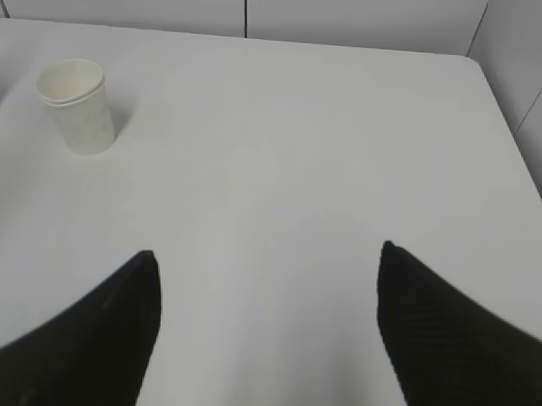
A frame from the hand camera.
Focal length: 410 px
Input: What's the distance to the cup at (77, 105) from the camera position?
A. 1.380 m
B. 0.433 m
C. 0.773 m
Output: B
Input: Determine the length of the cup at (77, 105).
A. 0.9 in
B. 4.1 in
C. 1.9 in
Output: B
